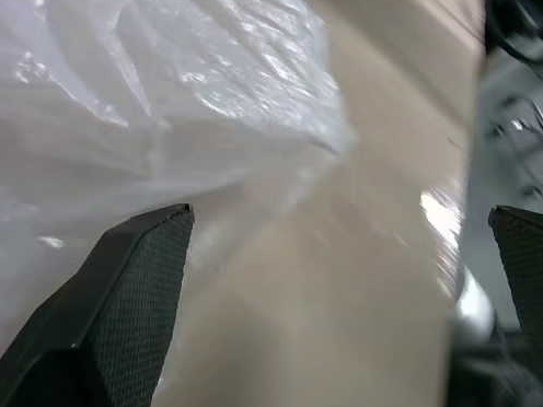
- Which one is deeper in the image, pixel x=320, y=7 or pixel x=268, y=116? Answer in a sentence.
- Pixel x=320, y=7 is farther.
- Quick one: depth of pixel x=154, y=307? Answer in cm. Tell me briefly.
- 7.8 cm, roughly.
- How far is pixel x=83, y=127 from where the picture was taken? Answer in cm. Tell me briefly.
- Depth: 9.2 cm.
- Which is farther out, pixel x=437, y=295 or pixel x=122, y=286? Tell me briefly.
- pixel x=437, y=295
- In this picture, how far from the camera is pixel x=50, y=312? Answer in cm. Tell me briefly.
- Estimated at 6.3 cm.
